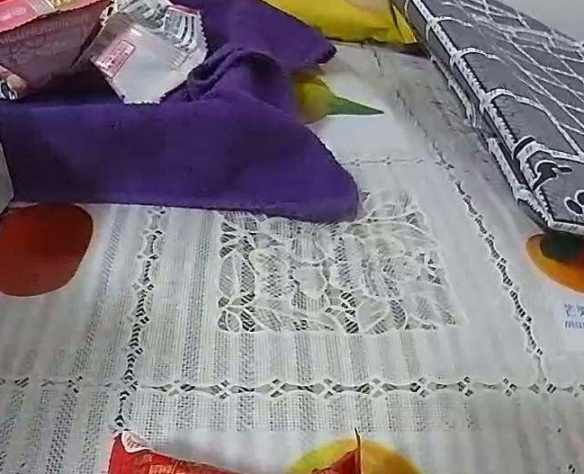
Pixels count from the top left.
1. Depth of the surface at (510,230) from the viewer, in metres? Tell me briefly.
Looking through the camera, the surface at (510,230) is about 0.213 m away.
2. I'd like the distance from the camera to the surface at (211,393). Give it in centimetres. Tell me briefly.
In camera coordinates, the surface at (211,393) has a depth of 14.0 cm.
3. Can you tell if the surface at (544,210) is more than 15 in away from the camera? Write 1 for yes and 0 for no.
0
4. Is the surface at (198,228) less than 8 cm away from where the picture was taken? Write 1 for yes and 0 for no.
0
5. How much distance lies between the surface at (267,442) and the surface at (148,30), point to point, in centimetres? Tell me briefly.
The straight-line distance between the surface at (267,442) and the surface at (148,30) is 21.3 cm.
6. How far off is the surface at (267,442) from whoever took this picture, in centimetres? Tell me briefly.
Along the camera's viewing axis, the surface at (267,442) is 13.0 cm out.
